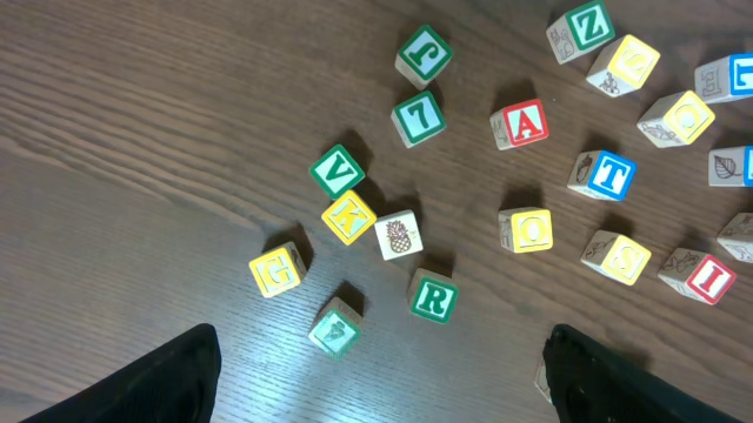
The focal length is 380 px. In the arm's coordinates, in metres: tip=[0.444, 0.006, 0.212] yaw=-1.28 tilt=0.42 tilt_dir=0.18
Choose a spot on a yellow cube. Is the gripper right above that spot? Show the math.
Yellow cube: at (526, 235)
Going straight down, the gripper lands at: (364, 244)
Error right in the image ≈ 0.120 m
Error up in the image ≈ 0.011 m
Image right, in the arm's axes = (cos(yaw), sin(yaw)) = (cos(-1.28), sin(-1.28)) = (0.287, -0.958)
Image up, in the arm's axes = (-sin(yaw), cos(yaw)) = (0.958, 0.287)
Move = error right × image right + error up × image up = 0.120 × (0.287, -0.958) + 0.011 × (0.958, 0.287) = (0.045, -0.112) m
New position = tip + move = (0.444, 0.006) + (0.045, -0.112) = (0.489, -0.106) m
Length of the move = √(0.045² + (-0.112)²) = 0.121 m
Lined up (within 0.02 m)? 0.121 ≥ 0.02, so no
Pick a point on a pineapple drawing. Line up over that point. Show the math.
Pineapple drawing: at (395, 228)
Going straight down, the gripper lands at: (364, 244)
Error right in the image ≈ 0.022 m
Error up in the image ≈ 0.015 m
Image right, in the arm's axes = (cos(yaw), sin(yaw)) = (cos(-1.28), sin(-1.28)) = (0.287, -0.958)
Image up, in the arm's axes = (-sin(yaw), cos(yaw)) = (0.958, 0.287)
Move = error right × image right + error up × image up = 0.022 × (0.287, -0.958) + 0.015 × (0.958, 0.287) = (0.021, -0.017) m
New position = tip + move = (0.444, 0.006) + (0.021, -0.017) = (0.465, -0.011) m
Length of the move = √(0.021² + (-0.017)²) = 0.027 m
Already lined up (within 0.02 m)? 0.027 ≥ 0.02, so no
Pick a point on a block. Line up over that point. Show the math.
Block: at (348, 217)
Going straight down, the gripper lands at: (364, 244)
Error right in the image ≈ -0.012 m
Error up in the image ≈ 0.023 m
Image right, in the arm's axes = (cos(yaw), sin(yaw)) = (cos(-1.28), sin(-1.28)) = (0.287, -0.958)
Image up, in the arm's axes = (-sin(yaw), cos(yaw)) = (0.958, 0.287)
Move = error right × image right + error up × image up = -0.012 × (0.287, -0.958) + 0.023 × (0.958, 0.287) = (0.019, 0.018) m
New position = tip + move = (0.444, 0.006) + (0.019, 0.018) = (0.463, 0.024) m
Length of the move = √(0.019² + 0.018²) = 0.026 m
Already lined up (within 0.02 m)? 0.026 ≥ 0.02, so no
